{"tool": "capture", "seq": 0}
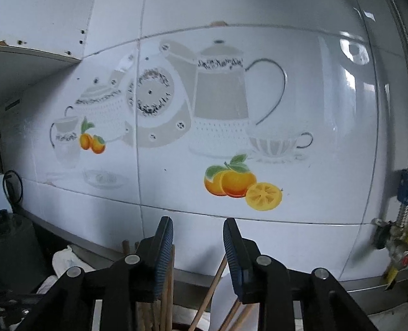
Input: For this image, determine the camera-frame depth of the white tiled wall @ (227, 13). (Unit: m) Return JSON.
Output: {"estimate_m": 0.199}
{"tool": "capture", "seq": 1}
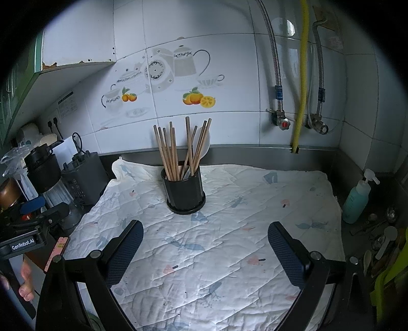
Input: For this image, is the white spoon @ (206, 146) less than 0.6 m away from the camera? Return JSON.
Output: {"estimate": true}
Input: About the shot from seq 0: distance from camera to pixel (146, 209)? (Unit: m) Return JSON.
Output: {"estimate_m": 0.282}
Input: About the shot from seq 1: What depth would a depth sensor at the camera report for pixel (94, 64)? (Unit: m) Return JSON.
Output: {"estimate_m": 0.291}
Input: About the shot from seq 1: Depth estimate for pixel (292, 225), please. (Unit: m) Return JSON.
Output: {"estimate_m": 0.331}
